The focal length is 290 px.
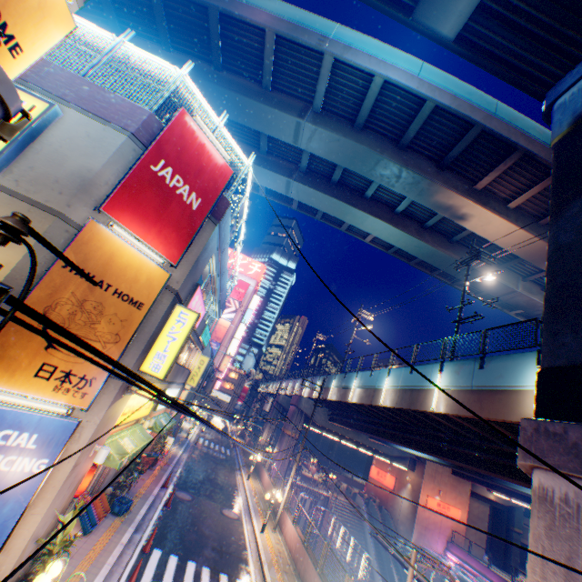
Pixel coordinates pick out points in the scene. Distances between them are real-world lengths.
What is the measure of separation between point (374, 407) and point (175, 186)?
19771mm

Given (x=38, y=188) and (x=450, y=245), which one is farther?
(x=450, y=245)

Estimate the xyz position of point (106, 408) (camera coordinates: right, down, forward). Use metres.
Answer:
(-5.30, 3.39, 8.38)

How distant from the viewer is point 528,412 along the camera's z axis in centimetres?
981

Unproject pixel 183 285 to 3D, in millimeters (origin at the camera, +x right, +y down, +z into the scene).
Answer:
(-3764, -175, 10164)

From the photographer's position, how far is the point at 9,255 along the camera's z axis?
664 centimetres

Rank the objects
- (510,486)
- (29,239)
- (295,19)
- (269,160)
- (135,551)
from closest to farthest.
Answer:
(29,239), (135,551), (295,19), (510,486), (269,160)

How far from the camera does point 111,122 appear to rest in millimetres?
8297

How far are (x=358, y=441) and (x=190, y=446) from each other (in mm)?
19301

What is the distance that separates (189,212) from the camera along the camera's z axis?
9.70 m

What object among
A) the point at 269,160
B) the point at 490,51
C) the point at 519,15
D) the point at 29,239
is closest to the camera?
the point at 29,239

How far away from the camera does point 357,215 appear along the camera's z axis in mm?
24484

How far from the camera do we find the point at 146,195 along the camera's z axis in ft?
28.1

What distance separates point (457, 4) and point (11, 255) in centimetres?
1996

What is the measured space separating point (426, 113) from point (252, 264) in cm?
4932

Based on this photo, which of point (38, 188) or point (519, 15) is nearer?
point (38, 188)

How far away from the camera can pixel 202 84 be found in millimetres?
19078

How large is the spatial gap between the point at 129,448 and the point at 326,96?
2156 centimetres

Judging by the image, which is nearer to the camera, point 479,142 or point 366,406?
point 479,142

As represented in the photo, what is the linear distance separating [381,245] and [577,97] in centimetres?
1753

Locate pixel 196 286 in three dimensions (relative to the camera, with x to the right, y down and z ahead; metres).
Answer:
(-3.82, -0.17, 11.80)

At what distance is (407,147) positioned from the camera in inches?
761

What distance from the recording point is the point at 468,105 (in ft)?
54.4
